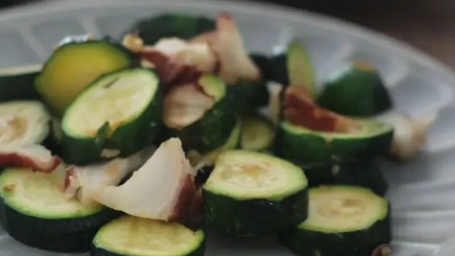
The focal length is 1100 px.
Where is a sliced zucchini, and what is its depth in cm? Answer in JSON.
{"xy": [333, 142], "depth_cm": 38.9}
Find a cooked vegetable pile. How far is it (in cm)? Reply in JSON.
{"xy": [183, 151], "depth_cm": 38.2}
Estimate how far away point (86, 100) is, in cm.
38.7
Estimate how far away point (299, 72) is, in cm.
43.3
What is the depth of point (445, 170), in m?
0.404
